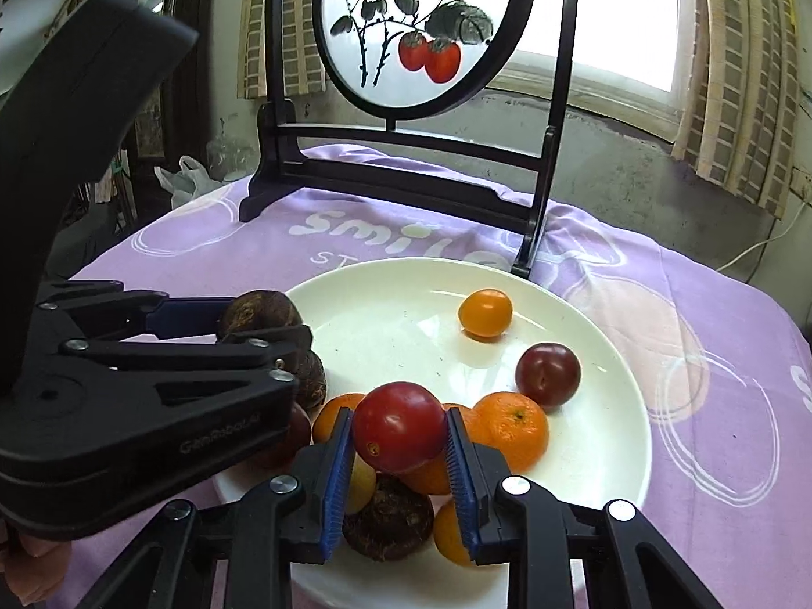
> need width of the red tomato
Approx. 29 mm.
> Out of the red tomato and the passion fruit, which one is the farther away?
The passion fruit.
